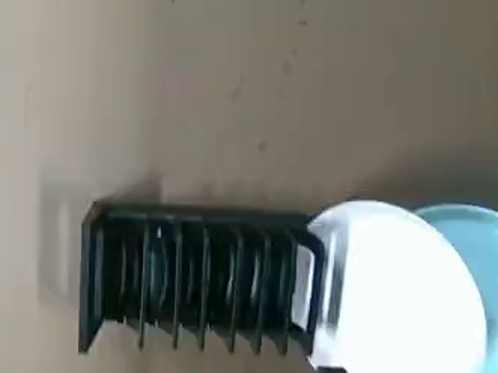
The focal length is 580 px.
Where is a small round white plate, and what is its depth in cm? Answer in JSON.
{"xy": [403, 315], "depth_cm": 50.7}
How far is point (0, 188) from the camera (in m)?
0.555
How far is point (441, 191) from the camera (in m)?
0.554
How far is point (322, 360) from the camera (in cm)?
54.6
